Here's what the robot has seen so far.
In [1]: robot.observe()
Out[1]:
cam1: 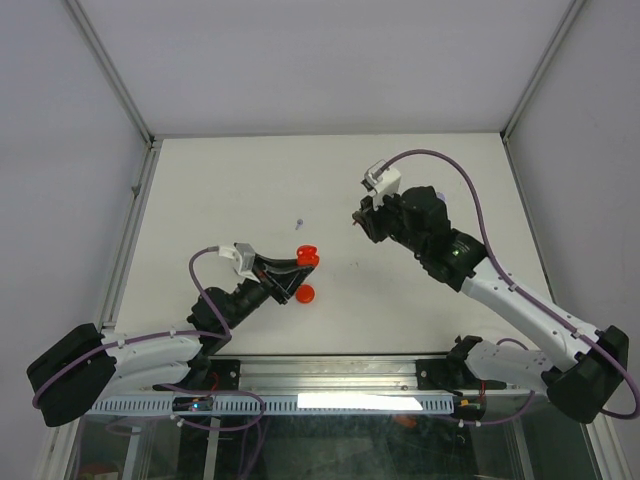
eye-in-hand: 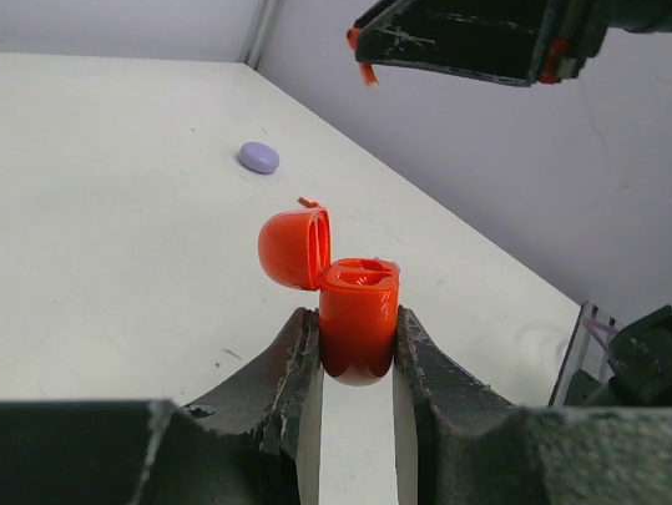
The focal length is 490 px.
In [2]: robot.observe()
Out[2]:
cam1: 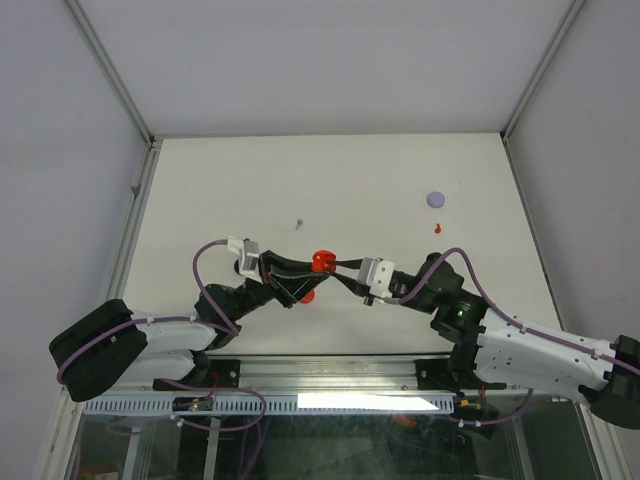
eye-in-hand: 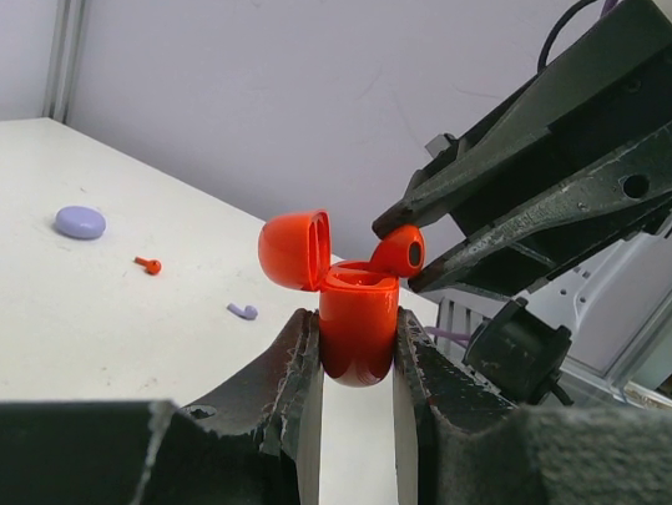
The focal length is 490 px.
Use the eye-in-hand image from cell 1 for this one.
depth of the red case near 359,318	11.9 centimeters
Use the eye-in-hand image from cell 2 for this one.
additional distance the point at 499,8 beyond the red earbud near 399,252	51.3 centimeters
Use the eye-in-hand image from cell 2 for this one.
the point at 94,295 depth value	47.7 centimeters
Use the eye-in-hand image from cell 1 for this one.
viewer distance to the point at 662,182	63.6 centimeters
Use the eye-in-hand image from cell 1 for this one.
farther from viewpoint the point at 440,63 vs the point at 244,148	the point at 244,148
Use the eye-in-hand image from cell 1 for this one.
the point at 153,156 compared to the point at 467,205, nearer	the point at 153,156
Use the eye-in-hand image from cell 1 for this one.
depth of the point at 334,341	12.3 centimeters
